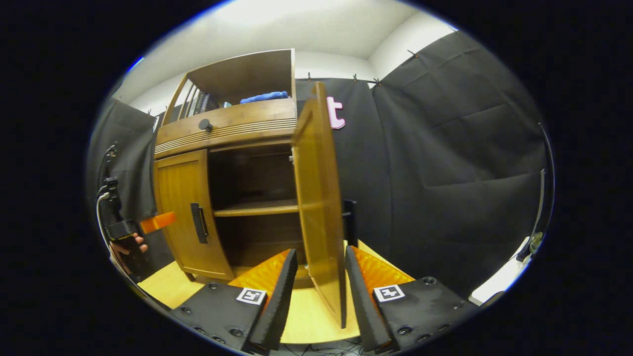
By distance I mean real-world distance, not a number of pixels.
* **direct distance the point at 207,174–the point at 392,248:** 139 centimetres
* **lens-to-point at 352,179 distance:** 108 centimetres
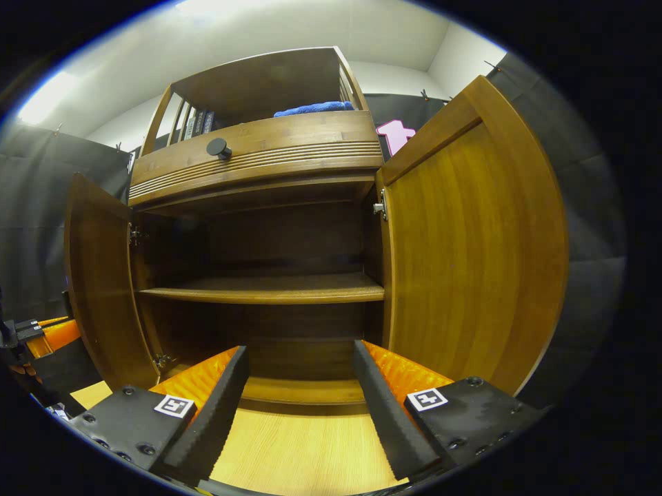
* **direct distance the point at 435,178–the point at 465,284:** 12 centimetres
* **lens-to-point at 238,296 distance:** 38 centimetres
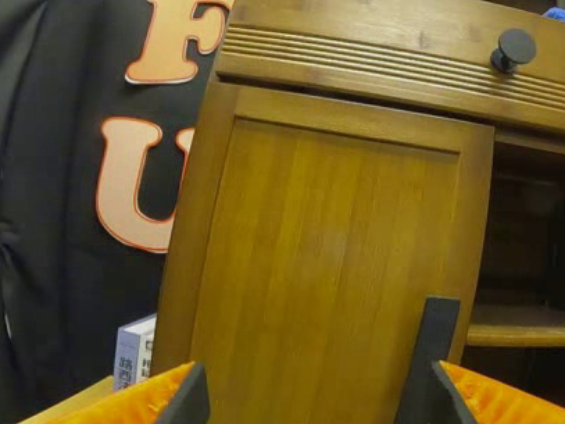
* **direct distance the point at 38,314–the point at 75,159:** 47 centimetres
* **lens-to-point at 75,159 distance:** 100 centimetres
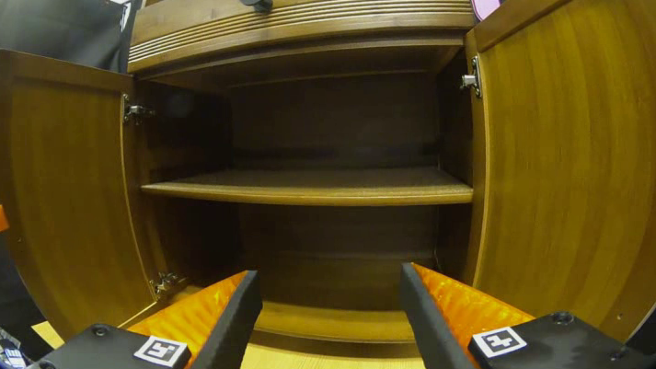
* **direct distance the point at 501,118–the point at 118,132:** 58 centimetres
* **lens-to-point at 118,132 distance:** 42 centimetres
